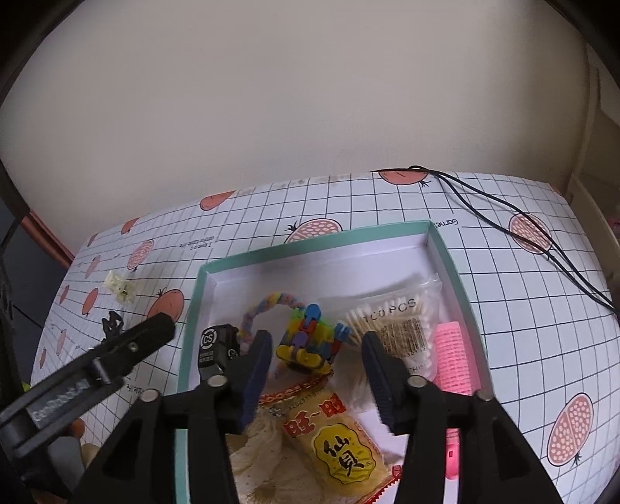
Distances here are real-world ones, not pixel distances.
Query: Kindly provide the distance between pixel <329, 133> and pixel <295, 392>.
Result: 13.2 inches.
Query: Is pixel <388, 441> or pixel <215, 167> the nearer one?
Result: Pixel <388, 441>.
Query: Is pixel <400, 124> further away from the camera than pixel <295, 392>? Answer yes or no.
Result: Yes.
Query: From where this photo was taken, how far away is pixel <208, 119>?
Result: 12.0 inches.
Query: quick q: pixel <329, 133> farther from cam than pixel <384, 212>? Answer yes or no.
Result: Yes.
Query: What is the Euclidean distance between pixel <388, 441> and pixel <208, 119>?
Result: 18.4 inches.
